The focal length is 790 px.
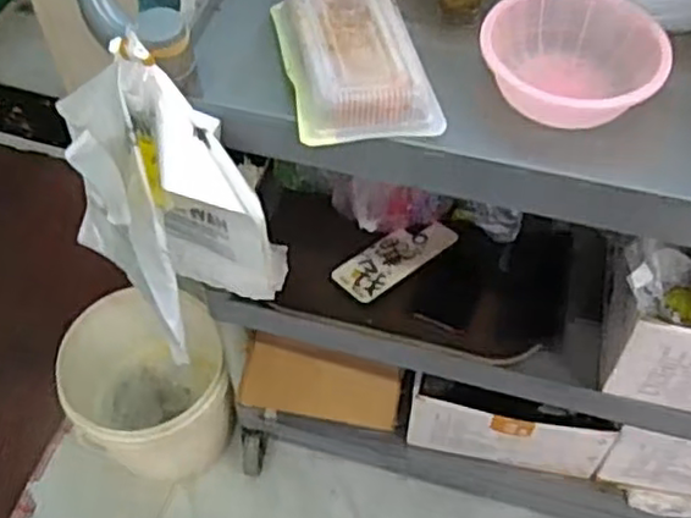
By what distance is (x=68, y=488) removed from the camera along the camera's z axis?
135.7cm

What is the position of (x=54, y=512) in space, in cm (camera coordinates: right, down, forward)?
(-49.4, 42.9, 133.8)

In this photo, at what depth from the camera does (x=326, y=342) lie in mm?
1032

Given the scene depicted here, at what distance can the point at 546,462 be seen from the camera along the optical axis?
3.659 ft

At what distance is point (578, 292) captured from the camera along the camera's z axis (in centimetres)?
95.3

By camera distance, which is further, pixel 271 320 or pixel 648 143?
pixel 271 320

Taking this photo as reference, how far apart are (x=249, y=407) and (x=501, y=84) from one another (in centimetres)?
72.1

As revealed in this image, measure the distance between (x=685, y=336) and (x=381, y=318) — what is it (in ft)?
1.13

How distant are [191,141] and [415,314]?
39.8cm

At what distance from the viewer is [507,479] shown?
126.0 centimetres

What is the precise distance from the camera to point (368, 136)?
2.163 ft

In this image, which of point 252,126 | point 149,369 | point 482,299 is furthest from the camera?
point 149,369

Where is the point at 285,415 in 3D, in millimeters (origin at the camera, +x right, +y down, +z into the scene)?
(-101, 261, 1319)

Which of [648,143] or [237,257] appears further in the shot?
[237,257]

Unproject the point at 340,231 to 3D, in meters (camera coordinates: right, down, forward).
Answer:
(-0.007, -0.035, 1.016)

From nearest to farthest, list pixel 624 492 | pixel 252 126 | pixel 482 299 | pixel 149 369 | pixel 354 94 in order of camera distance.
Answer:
pixel 354 94
pixel 252 126
pixel 482 299
pixel 624 492
pixel 149 369

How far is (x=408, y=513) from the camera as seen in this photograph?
4.274 feet

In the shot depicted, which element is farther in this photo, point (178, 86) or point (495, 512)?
point (495, 512)

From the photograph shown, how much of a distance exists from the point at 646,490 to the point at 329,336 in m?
0.52

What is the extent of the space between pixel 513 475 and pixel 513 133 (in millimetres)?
709

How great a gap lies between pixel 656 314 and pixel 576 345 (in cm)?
20.0

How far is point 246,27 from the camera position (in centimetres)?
79.2

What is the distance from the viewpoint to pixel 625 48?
0.71 metres
